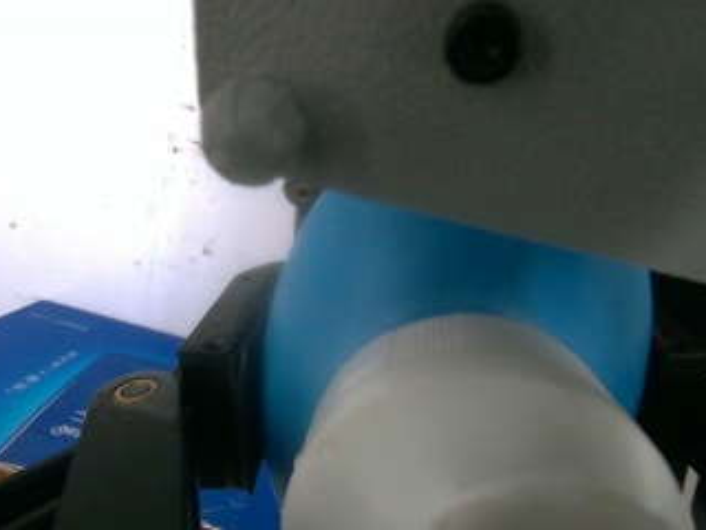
Say the depth of the blue carton at [25, 380]. [cm]
About 29.6 centimeters.
What's the z-distance of the blue bottle at [453, 277] from the camera (cm)?
It's about 6.9 centimeters away.
How far away from the viewer does the surface at [682, 244] sit (cm)?
The surface at [682, 244] sits about 4.9 centimeters away.
Between the blue carton at [25, 380] and the blue bottle at [453, 277], what's the distance (cm)?
Roughly 31.9 centimeters.
From where this photo was taken, how far away is the surface at [151, 316] (cm)?
Estimated at 38.9 centimeters.
Depth reading at the surface at [20, 451] (cm)?
Estimated at 24.6 centimeters.
What's the 3D distance the surface at [113, 281] to the surface at [682, 244] (cm)?
Around 40.3 centimeters.
From the camera, how far is the surface at [665, 62] (cm)?
The depth is 4.0 centimeters.
